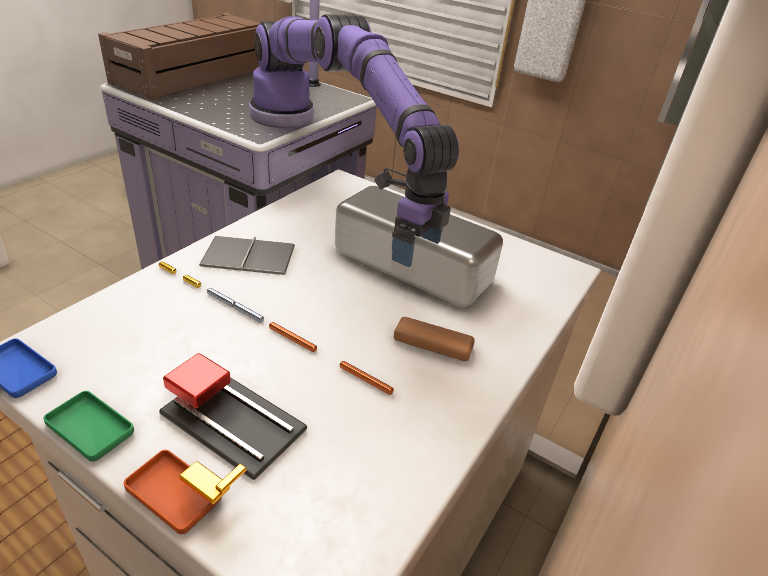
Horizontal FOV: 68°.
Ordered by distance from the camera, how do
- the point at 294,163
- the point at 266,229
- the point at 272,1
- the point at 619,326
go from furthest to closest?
the point at 272,1 > the point at 294,163 > the point at 266,229 > the point at 619,326

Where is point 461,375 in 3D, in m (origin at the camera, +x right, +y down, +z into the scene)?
(0.150, 0.169, 1.105)

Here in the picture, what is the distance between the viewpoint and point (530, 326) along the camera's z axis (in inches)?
49.05

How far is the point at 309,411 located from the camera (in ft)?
3.282

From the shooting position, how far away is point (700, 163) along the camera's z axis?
2.026ft

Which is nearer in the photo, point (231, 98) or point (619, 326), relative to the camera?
point (619, 326)

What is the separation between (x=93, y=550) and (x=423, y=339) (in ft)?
2.991

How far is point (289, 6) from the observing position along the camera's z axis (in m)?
3.226

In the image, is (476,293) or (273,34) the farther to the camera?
(273,34)

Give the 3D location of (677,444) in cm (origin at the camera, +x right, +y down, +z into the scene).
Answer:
(10.5, 5.6, 20.5)

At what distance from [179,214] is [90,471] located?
119.0 centimetres

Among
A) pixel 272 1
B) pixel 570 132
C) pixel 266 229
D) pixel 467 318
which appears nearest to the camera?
pixel 467 318

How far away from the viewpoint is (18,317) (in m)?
2.289

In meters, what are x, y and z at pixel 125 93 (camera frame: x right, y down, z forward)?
(-0.792, -0.596, 1.750)

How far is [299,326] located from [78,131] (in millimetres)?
2863

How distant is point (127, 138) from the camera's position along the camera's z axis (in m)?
1.845

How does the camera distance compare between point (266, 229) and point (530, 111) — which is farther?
point (530, 111)

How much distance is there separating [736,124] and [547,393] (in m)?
1.157

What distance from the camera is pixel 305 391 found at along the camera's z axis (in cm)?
103.7

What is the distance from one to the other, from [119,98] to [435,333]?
129.3cm

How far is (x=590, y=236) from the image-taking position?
2.856 meters

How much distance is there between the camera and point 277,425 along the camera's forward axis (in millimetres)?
951

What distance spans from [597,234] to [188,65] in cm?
201.5
